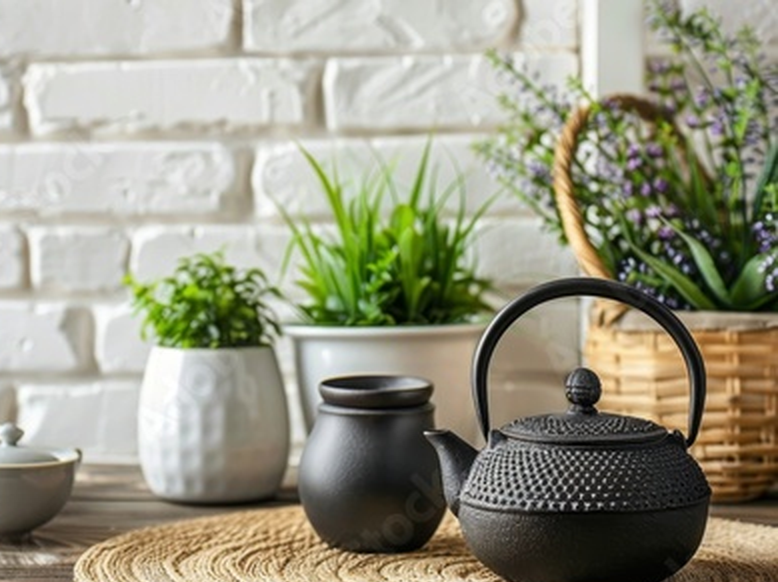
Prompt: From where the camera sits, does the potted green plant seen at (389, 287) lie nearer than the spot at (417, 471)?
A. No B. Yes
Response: A

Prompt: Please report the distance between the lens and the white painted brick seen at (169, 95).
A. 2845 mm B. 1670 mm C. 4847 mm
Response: B

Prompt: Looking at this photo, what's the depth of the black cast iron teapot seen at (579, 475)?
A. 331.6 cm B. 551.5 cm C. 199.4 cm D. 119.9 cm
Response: D

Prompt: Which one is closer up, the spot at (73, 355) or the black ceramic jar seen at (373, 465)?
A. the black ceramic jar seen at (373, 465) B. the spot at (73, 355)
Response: A

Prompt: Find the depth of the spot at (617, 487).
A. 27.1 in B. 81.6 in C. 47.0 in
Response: C

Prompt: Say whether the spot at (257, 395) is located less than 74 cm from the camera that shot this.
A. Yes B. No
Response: B

